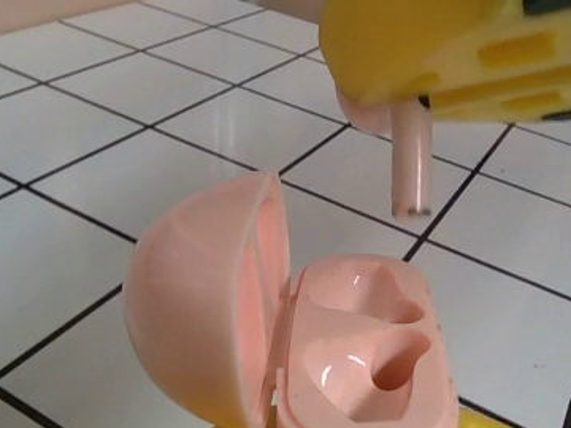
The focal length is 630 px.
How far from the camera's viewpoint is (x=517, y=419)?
0.249 meters

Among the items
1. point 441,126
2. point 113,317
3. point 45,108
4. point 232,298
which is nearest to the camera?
point 232,298

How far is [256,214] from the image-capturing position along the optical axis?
7.5 cm

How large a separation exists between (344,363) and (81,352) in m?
0.210

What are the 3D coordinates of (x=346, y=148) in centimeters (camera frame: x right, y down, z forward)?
(4.3, -4.6, 43.4)

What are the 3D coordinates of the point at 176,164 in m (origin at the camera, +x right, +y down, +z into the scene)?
(-0.066, -0.031, 0.393)

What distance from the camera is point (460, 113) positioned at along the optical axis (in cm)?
11.1

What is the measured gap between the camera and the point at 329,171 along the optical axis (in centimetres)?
40.4

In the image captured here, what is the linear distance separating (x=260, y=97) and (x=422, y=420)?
442 mm

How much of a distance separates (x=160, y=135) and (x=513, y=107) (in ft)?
1.098

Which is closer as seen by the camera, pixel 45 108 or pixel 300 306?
pixel 300 306

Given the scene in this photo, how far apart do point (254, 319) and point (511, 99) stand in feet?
0.203

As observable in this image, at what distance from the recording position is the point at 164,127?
432mm

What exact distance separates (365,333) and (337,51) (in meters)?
0.045

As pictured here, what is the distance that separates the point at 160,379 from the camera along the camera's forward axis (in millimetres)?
66

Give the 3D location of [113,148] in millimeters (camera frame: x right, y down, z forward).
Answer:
(-106, -41, 402)

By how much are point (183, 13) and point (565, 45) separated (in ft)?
1.989

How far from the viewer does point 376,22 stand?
87 mm

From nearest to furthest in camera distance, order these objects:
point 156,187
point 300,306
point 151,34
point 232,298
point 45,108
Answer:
point 232,298, point 300,306, point 156,187, point 45,108, point 151,34

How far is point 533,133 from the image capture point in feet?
1.599

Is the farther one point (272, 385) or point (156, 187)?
point (156, 187)

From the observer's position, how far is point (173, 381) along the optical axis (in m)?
0.065

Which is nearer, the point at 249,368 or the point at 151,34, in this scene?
the point at 249,368
